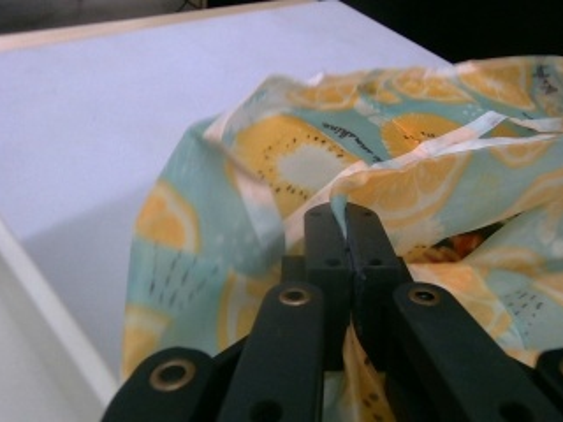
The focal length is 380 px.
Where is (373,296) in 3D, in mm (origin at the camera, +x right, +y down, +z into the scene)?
(19, 17, 76)

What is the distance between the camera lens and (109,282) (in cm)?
19.3

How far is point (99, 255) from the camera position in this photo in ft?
0.66

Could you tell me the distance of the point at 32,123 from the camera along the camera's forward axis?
0.25m

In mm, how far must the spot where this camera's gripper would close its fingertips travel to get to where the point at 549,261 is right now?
118

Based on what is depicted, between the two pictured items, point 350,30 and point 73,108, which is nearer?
point 73,108

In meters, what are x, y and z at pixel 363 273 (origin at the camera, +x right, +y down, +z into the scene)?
(0.017, 0.013, 0.076)

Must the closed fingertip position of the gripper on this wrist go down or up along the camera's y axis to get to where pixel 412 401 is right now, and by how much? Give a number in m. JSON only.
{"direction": "down", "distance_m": 0.026}

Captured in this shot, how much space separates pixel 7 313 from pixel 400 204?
0.569 ft

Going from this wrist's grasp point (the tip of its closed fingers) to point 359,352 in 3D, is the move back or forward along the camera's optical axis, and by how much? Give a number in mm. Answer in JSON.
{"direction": "back", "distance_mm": 36}

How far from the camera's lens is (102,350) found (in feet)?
0.56

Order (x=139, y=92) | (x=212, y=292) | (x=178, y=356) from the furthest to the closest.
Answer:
(x=139, y=92), (x=212, y=292), (x=178, y=356)

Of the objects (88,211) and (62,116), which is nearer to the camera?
(88,211)

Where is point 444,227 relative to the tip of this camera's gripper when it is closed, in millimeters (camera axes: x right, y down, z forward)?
(54, 0, 47)

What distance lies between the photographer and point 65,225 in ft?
0.68

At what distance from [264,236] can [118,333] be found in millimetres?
96

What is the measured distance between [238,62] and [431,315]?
34.0 centimetres

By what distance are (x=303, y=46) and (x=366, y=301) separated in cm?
38.7

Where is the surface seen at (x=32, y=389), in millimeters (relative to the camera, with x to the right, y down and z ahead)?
(-98, 70, 155)

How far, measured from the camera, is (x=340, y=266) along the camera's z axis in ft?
0.27

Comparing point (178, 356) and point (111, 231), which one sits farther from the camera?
point (111, 231)

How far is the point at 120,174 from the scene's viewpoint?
0.783 ft

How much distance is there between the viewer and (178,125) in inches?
11.05

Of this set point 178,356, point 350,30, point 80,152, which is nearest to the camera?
point 178,356

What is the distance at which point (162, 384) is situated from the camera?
2.20 inches

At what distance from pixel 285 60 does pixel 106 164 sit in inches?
8.47

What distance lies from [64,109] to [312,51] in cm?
25.0
